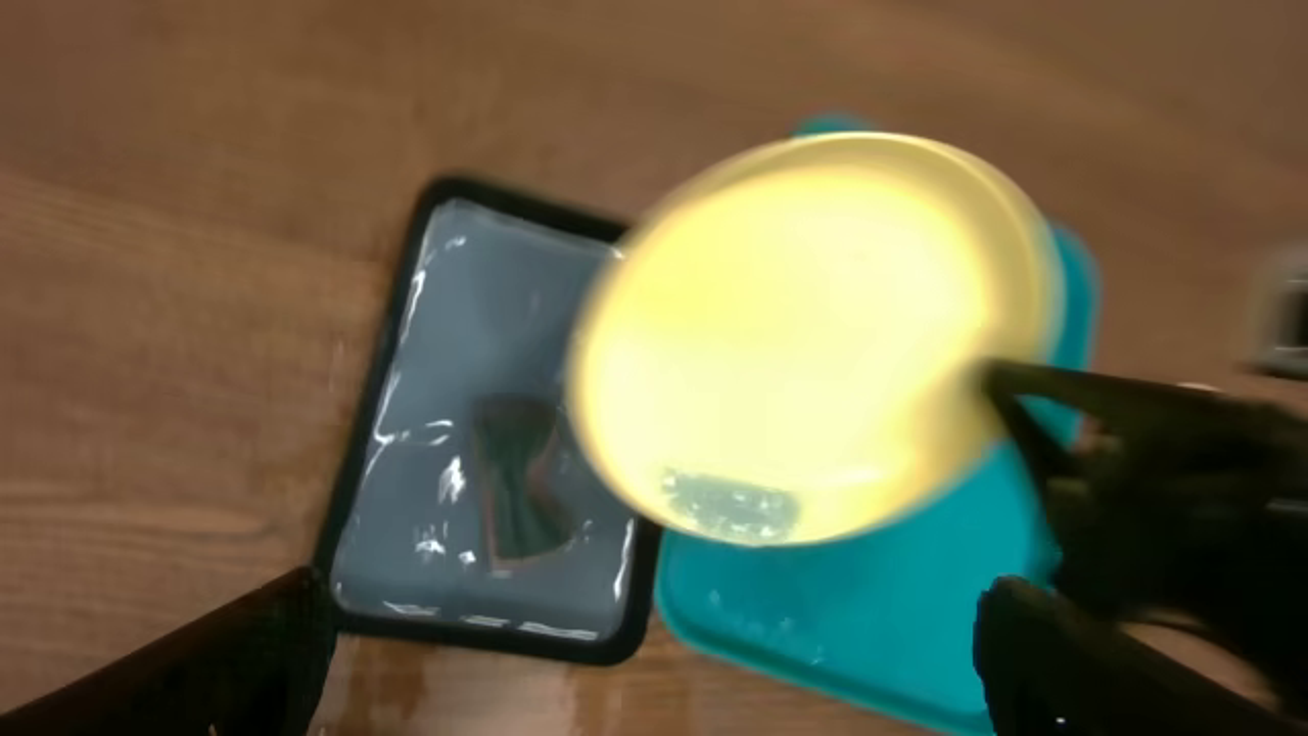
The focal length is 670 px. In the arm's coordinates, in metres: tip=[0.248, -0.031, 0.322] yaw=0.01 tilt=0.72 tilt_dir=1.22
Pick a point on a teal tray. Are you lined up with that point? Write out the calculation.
Teal tray: at (843, 616)
Going straight down, the gripper lands at: (492, 533)
Gap right in the picture ≈ 0.239 m
Gap up in the picture ≈ -0.056 m
Picture right, in the arm's axes = (cos(yaw), sin(yaw)) = (cos(0.01), sin(0.01)) = (1.000, 0.010)
Picture up, in the arm's axes = (-sin(yaw), cos(yaw)) = (-0.010, 1.000)
Move = gap right × picture right + gap up × picture up = 0.239 × (1.000, 0.010) + (-0.056) × (-0.010, 1.000) = (0.240, -0.054) m
Target = tip + move = (0.248, -0.031) + (0.240, -0.054) = (0.488, -0.085) m
Length of the move = √(0.240² + (-0.054)²) = 0.246 m
Lined up (within 0.02 m)? 0.246 ≥ 0.02, so no
